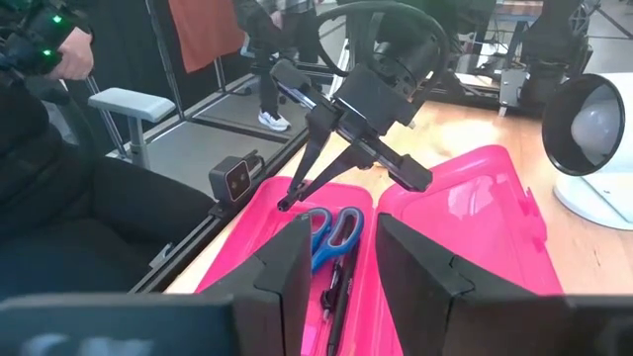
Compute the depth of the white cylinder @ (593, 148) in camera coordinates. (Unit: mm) 346 millimeters
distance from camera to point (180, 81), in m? 2.332 meters
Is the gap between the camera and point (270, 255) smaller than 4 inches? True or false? true
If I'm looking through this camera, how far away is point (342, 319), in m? 0.279 meters
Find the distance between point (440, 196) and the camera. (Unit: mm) 326 millimeters
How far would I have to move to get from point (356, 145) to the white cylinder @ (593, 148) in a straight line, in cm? 27.2 centimeters
